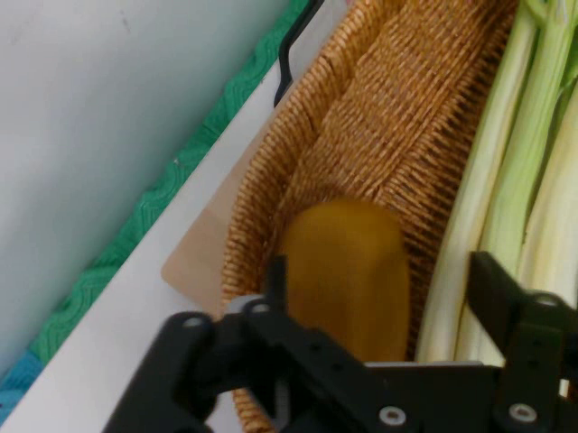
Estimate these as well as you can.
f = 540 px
Input: closer one? the surface at (151,216) / the celery stalk at (506,180)
Use a full sentence.
Output: Of the surface at (151,216) and the celery stalk at (506,180), the lower depth value goes to the celery stalk at (506,180).
Input: Range to the surface at (468,261), in centimetres? Use a full sentence.
Output: Along the camera's viewing axis, the surface at (468,261) is 23 cm out.
Input: What's the range from the camera to the surface at (489,254), in centimetres? Use a full sentence.
Output: The distance between the lens and the surface at (489,254) is 18 cm.
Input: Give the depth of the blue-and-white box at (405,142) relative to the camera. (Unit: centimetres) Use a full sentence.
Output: I can't tell, because I don't see any blue-and-white box.
